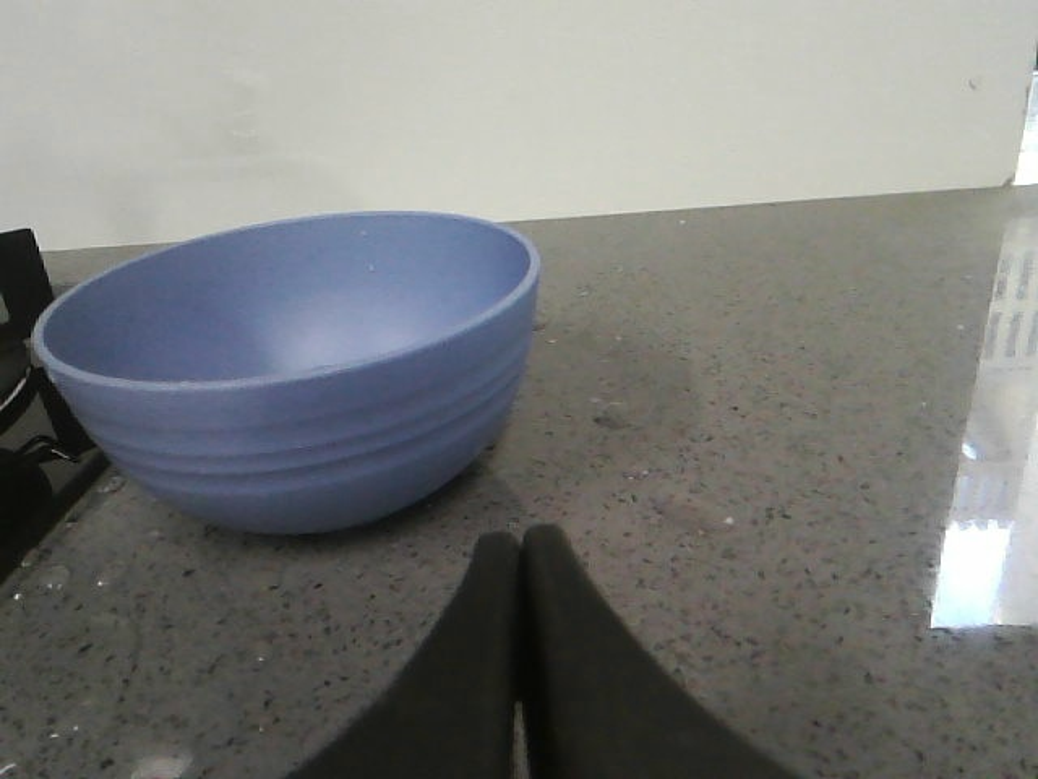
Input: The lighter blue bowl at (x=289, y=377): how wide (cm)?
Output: 12.0 cm
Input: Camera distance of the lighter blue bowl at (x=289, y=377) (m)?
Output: 0.183 m
